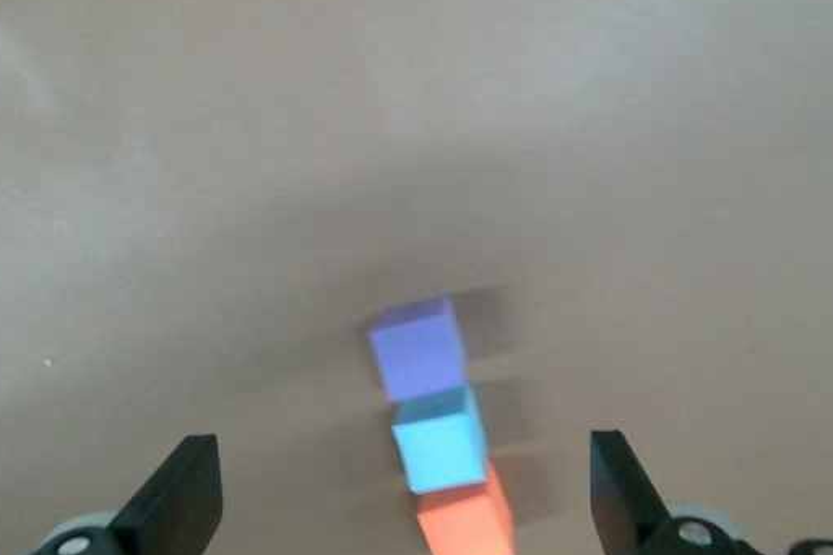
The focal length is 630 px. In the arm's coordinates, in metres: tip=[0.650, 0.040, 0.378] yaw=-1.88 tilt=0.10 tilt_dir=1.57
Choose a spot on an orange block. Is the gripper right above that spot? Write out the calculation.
Orange block: at (468, 533)
Spot straight below the gripper: (471, 219)
Error right in the picture ≈ -0.001 m
Error up in the picture ≈ -0.252 m
Picture right, in the arm's axes = (cos(yaw), sin(yaw)) = (cos(-1.88), sin(-1.88)) = (-0.304, -0.953)
Picture up, in the arm's axes = (-sin(yaw), cos(yaw)) = (0.953, -0.304)
Move = error right * picture right + error up * picture up = -0.001 * (-0.304, -0.953) + (-0.252) * (0.953, -0.304) = (-0.240, 0.078) m
New position = tip + move = (0.650, 0.040) + (-0.240, 0.078) = (0.410, 0.118) m
Distance to move = sqrt((-0.240)^2 + 0.078^2) = 0.252 m
Lined up (within 0.02 m)? 0.252 >= 0.02, so no
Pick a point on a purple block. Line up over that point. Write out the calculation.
Purple block: at (414, 348)
Spot straight below the gripper: (471, 219)
Error right in the picture ≈ -0.043 m
Error up in the picture ≈ -0.093 m
Picture right, in the arm's axes = (cos(yaw), sin(yaw)) = (cos(-1.88), sin(-1.88)) = (-0.304, -0.953)
Picture up, in the arm's axes = (-sin(yaw), cos(yaw)) = (0.953, -0.304)
Move = error right * picture right + error up * picture up = -0.043 * (-0.304, -0.953) + (-0.093) * (0.953, -0.304) = (-0.076, 0.069) m
New position = tip + move = (0.650, 0.040) + (-0.076, 0.069) = (0.574, 0.109) m
Distance to move = sqrt((-0.076)^2 + 0.069^2) = 0.103 m
Lined up before the move (within 0.02 m)? 0.103 >= 0.02, so no
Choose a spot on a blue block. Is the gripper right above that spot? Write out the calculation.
Blue block: at (440, 438)
Spot straight below the gripper: (471, 219)
Error right in the picture ≈ -0.006 m
Error up in the picture ≈ -0.074 m
Picture right, in the arm's axes = (cos(yaw), sin(yaw)) = (cos(-1.88), sin(-1.88)) = (-0.304, -0.953)
Picture up, in the arm's axes = (-sin(yaw), cos(yaw)) = (0.953, -0.304)
Move = error right * picture right + error up * picture up = -0.006 * (-0.304, -0.953) + (-0.074) * (0.953, -0.304) = (-0.069, 0.028) m
New position = tip + move = (0.650, 0.040) + (-0.069, 0.028) = (0.581, 0.068) m
Distance to move = sqrt((-0.069)^2 + 0.028^2) = 0.074 m
Lined up (within 0.02 m)? 0.074 >= 0.02, so no
